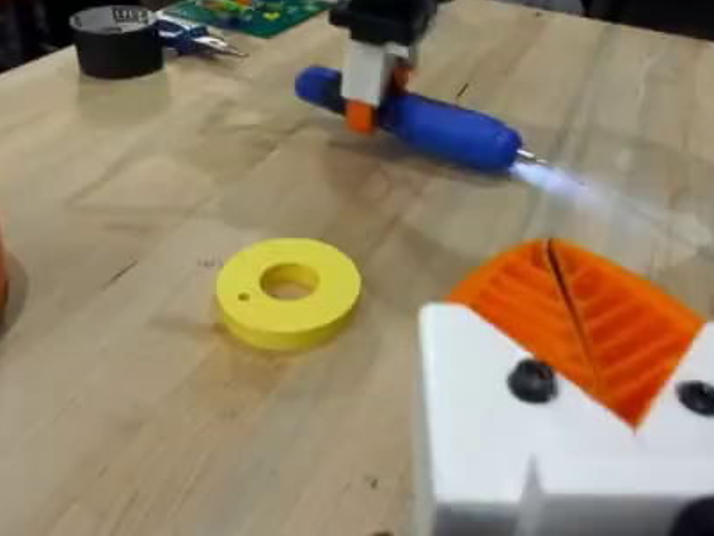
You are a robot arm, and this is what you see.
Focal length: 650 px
**Question:** I need the width of the black tape roll. Roughly is fine. Write numbers in words.
**Answer:** three inches

**Question:** How far is the green board at (249, 9) to the screwdriver at (452, 134)? Roughly is fine. Write numbers in words.
**Answer:** seventeen inches

